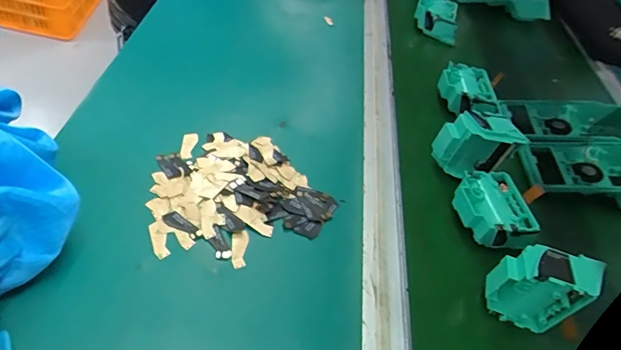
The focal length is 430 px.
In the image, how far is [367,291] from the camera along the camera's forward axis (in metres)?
0.374

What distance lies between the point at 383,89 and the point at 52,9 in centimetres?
145.0

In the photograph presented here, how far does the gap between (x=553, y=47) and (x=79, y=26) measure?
1562 millimetres

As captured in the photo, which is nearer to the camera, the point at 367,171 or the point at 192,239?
the point at 192,239

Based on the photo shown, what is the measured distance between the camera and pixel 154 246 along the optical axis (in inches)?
13.91

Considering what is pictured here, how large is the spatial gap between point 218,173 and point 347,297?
165mm

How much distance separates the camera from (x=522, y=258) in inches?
14.23

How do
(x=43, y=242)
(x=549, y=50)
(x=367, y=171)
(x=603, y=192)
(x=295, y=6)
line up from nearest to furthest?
(x=43, y=242) < (x=367, y=171) < (x=603, y=192) < (x=295, y=6) < (x=549, y=50)

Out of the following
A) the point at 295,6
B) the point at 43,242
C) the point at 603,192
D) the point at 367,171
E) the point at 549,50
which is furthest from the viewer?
the point at 549,50

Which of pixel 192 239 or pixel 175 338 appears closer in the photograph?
pixel 175 338

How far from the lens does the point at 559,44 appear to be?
2.913 ft

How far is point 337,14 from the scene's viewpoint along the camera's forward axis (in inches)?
28.22

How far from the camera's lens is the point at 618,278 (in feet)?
1.518

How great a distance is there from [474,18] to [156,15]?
620mm

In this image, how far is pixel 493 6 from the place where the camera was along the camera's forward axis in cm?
90.9

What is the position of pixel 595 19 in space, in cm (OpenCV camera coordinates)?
(67.6, -36.8, 103.6)

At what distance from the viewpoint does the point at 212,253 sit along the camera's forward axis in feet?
1.182

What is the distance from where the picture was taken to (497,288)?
36.9 cm

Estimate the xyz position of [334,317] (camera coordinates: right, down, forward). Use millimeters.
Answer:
(20, 116, 351)

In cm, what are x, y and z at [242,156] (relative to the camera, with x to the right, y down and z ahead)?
(-6.9, -1.9, 43.8)

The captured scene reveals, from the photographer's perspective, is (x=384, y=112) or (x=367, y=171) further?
(x=384, y=112)

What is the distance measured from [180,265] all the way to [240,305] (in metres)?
0.058
